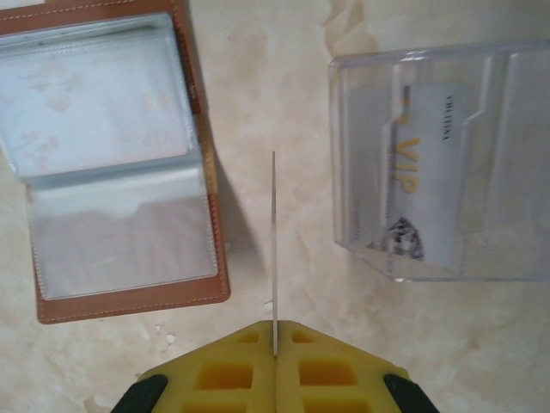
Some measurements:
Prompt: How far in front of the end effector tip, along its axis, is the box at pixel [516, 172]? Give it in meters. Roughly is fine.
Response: Around 0.12 meters

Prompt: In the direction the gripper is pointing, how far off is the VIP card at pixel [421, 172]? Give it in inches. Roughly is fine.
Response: Around 3 inches

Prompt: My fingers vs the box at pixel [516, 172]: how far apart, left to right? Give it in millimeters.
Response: Right by 140 millimeters

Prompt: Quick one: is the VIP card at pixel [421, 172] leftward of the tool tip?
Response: No

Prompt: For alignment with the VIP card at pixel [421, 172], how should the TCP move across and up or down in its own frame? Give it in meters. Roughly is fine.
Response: Right by 0.07 meters, then up by 0.02 meters

